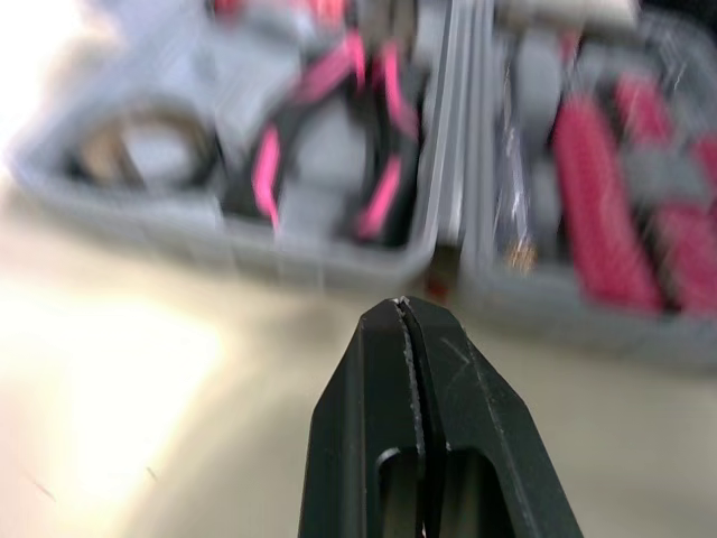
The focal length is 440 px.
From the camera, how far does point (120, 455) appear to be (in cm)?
11.1

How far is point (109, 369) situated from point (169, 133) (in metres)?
0.087

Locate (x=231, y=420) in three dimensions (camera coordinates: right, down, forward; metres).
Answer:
(-0.035, 0.041, 0.120)

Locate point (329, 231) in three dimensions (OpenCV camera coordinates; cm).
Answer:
(-1.0, -1.3, 14.2)

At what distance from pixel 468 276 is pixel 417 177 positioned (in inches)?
1.66

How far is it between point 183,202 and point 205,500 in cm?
8.9

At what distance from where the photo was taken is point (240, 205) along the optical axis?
0.143 m

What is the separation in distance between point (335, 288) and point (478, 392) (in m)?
0.083

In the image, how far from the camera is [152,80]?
178 millimetres

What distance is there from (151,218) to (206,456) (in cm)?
7.5

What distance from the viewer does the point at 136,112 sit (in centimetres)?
16.5

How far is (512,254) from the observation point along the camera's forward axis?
5.32 inches

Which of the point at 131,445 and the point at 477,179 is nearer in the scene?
the point at 131,445

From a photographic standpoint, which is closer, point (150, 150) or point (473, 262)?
point (473, 262)

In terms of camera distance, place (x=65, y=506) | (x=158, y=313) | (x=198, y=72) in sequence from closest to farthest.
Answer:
(x=65, y=506), (x=158, y=313), (x=198, y=72)

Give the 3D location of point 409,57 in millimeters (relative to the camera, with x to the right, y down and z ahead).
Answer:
(21, -89, 183)

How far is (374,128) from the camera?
0.166 m

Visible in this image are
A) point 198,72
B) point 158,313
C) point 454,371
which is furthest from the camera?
point 198,72

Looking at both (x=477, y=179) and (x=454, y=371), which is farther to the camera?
(x=477, y=179)

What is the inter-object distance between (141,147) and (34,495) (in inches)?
4.34

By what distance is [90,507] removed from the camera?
0.341 ft

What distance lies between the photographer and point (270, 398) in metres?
0.124

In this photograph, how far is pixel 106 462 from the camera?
0.110m
